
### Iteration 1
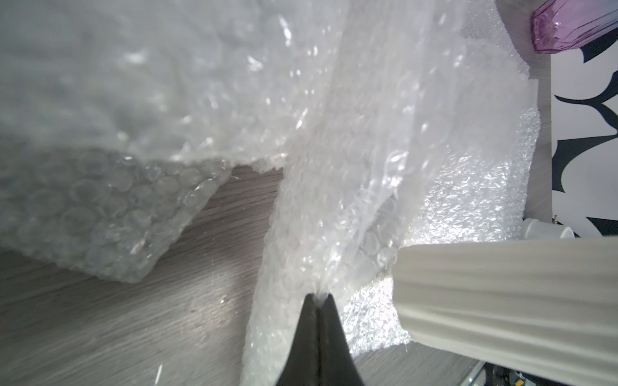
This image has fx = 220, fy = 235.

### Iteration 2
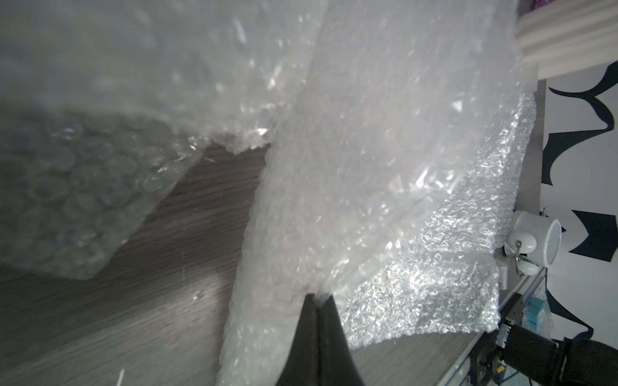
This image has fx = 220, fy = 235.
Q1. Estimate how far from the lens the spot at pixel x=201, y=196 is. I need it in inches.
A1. 4.4

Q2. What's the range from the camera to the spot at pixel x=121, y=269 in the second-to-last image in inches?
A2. 3.9

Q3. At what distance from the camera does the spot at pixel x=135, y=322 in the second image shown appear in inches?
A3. 4.0

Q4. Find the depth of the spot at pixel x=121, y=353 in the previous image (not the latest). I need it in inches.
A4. 4.1

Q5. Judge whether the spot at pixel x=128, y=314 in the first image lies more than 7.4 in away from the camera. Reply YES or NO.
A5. NO

